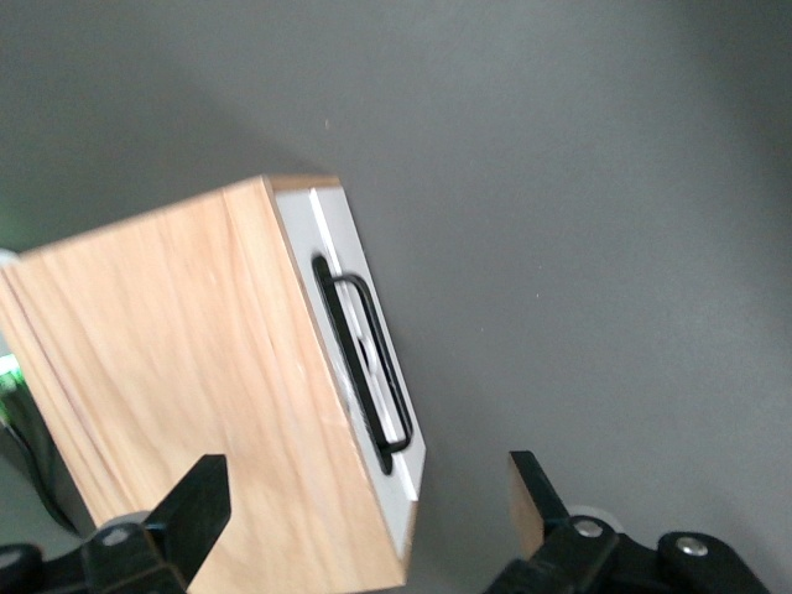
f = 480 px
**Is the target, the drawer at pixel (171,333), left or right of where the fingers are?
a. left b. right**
a.

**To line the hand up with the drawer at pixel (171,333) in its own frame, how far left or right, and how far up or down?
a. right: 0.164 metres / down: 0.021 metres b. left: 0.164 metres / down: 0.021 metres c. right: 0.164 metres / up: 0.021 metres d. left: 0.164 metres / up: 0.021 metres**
d.

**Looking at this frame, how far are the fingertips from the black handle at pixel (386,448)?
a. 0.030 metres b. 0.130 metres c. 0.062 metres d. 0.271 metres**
d.

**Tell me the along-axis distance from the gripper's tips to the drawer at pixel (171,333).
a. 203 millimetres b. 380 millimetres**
a.

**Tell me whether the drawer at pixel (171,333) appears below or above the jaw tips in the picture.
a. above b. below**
a.

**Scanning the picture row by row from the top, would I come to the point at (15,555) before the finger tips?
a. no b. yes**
a.

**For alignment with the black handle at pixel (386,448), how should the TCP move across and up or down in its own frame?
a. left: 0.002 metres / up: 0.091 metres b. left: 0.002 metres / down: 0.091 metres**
b.

